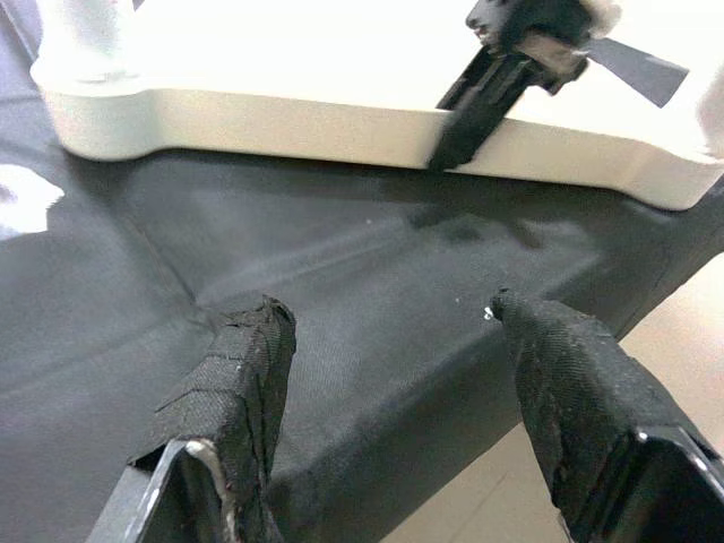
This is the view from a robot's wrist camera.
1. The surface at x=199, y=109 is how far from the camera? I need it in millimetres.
214 mm
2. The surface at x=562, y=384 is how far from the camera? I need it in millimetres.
75 mm
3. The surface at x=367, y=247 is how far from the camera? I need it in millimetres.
203 mm
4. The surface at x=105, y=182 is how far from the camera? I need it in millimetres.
202 mm
